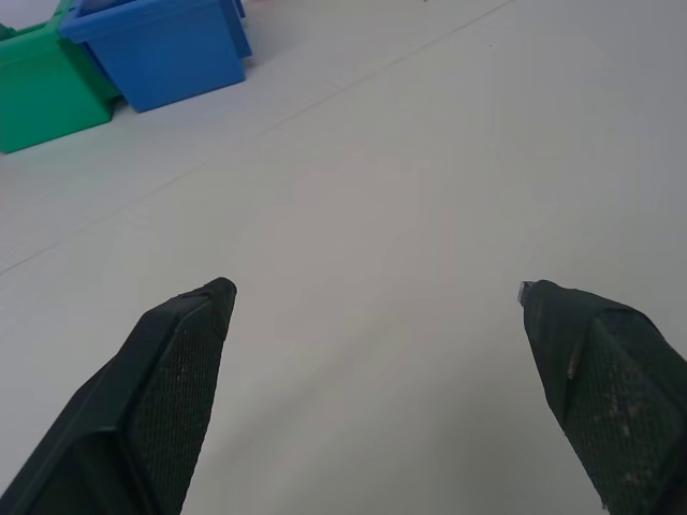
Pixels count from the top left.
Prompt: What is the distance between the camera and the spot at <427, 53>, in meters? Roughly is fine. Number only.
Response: 0.33

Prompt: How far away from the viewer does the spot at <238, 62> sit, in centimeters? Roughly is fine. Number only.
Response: 36

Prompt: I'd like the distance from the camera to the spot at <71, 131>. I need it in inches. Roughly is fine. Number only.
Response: 15

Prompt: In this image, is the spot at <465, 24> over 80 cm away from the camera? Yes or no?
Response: no

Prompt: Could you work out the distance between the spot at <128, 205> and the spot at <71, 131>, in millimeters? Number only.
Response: 164

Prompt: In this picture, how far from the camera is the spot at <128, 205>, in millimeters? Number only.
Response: 286

